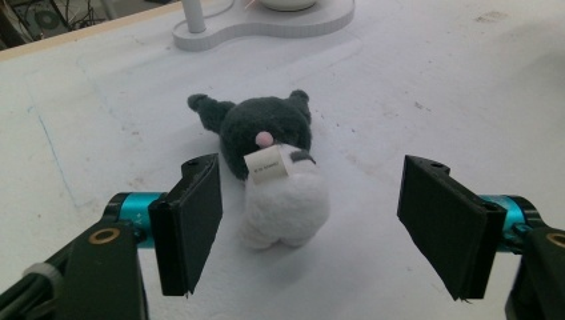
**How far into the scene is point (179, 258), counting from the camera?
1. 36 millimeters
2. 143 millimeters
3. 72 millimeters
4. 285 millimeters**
3

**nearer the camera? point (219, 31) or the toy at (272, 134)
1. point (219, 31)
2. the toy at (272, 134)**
2

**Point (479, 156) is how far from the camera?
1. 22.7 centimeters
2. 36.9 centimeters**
1

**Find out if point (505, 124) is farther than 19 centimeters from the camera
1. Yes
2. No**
1

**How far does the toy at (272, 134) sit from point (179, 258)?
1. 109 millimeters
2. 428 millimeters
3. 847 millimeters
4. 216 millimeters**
1

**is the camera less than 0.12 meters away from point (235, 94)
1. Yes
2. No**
2

